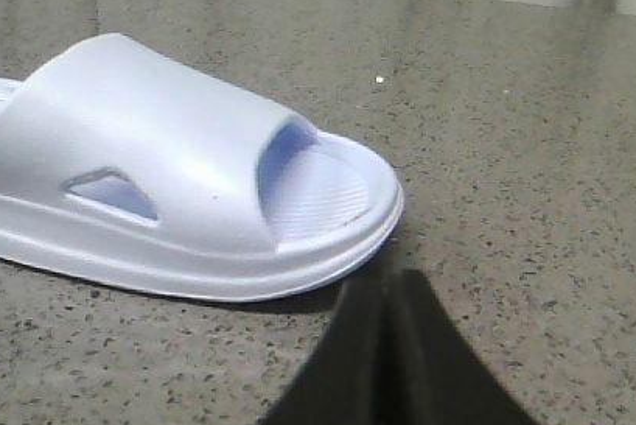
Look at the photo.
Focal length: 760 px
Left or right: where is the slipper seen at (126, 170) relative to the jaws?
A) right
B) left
B
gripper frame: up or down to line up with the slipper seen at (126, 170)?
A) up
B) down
B
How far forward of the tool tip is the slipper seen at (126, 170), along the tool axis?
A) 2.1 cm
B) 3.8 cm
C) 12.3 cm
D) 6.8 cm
C
